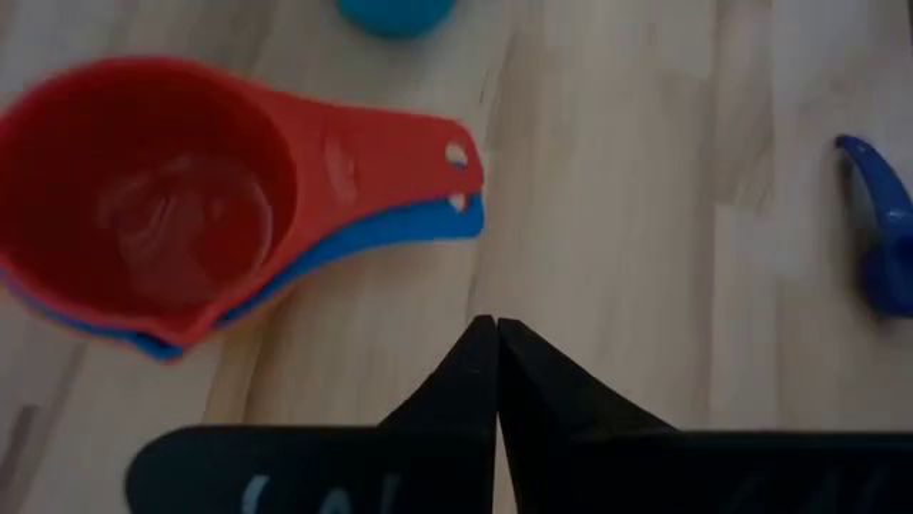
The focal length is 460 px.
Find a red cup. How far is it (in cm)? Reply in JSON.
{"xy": [186, 173], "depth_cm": 16.5}
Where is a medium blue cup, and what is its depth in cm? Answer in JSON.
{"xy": [381, 23], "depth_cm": 20.5}
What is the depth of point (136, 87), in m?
0.131
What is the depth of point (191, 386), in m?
0.167
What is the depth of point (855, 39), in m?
0.346
